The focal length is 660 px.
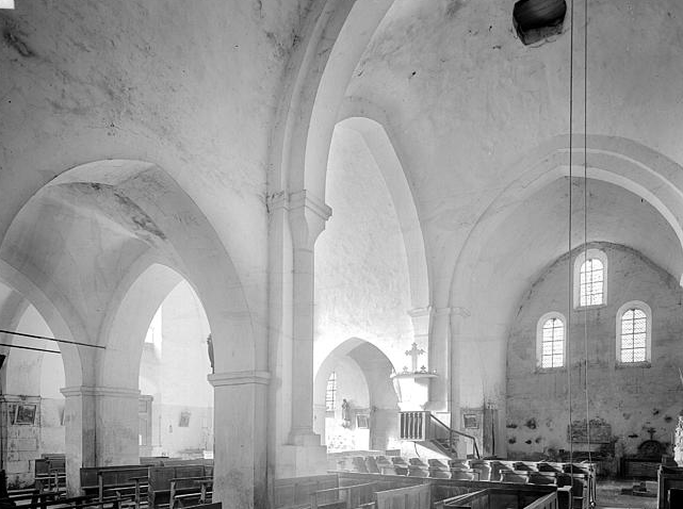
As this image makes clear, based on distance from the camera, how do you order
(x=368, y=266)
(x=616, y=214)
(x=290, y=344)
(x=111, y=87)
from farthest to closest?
(x=616, y=214) → (x=368, y=266) → (x=290, y=344) → (x=111, y=87)

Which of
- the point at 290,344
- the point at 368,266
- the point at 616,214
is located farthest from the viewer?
the point at 616,214

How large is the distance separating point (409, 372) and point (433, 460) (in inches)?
83.0

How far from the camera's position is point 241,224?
8232 mm

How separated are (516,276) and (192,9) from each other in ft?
49.8

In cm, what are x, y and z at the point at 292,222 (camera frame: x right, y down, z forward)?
(-64, -42, 859)

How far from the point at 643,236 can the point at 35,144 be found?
1766 cm

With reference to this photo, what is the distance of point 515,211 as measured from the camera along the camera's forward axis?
15800 millimetres

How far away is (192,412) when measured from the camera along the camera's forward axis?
21.6m

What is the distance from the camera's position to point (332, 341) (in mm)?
16755

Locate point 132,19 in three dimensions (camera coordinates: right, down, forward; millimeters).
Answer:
(-2133, -2400, 6721)

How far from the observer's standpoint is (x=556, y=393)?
857 inches

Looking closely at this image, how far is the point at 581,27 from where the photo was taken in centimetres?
1151

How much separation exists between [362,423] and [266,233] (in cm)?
1501

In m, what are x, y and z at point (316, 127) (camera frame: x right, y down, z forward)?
(-0.33, -1.70, 8.85)

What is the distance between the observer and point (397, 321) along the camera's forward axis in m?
15.1

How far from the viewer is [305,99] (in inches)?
344

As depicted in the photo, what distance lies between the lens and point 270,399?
26.8 ft

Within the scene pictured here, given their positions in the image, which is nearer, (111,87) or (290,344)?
(111,87)

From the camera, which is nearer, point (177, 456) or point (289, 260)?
point (289, 260)

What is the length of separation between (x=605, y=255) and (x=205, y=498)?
649 inches

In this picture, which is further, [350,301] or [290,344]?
[350,301]

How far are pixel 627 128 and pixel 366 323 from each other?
7.03 meters
